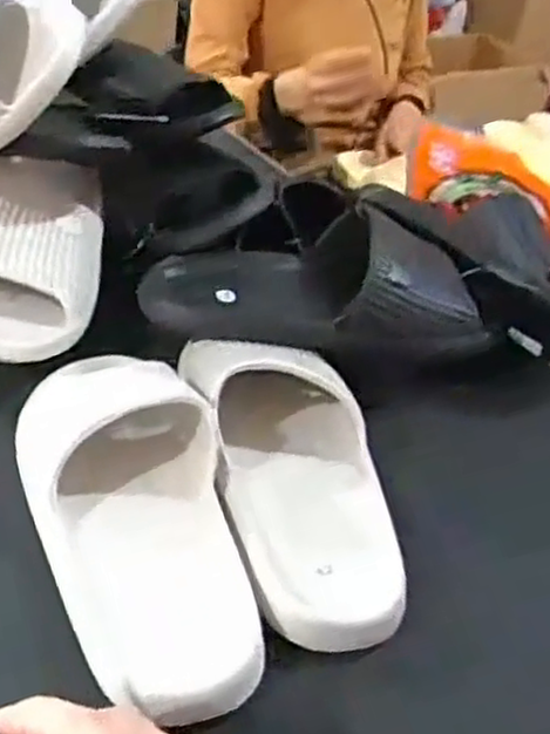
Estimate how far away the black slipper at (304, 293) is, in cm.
62.6
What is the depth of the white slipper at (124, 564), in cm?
48.5
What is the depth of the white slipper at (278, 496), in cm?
51.0
